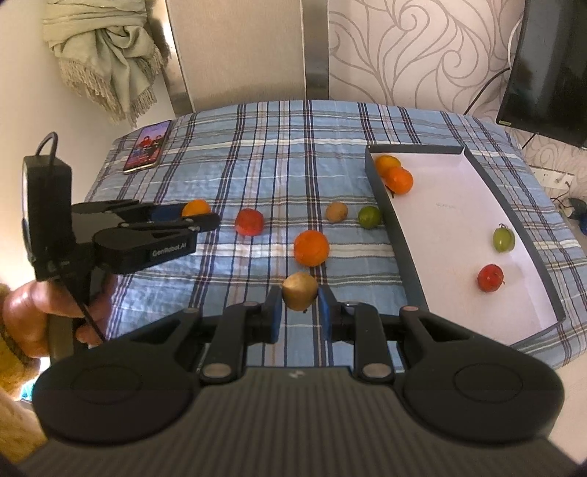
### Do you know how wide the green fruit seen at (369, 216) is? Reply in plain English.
The green fruit seen at (369, 216) measures 2.8 centimetres across.

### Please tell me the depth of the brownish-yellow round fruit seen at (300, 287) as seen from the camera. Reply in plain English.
The estimated depth of the brownish-yellow round fruit seen at (300, 287) from the camera is 13.3 centimetres.

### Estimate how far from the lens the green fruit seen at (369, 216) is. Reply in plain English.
The green fruit seen at (369, 216) sits 31.0 centimetres from the camera.

